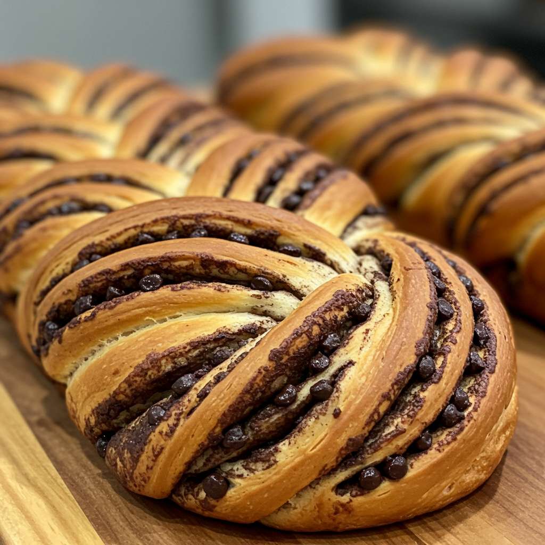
The distance between the camera and the braided bread loaf at column 276, row 361 comes out to 13 in.
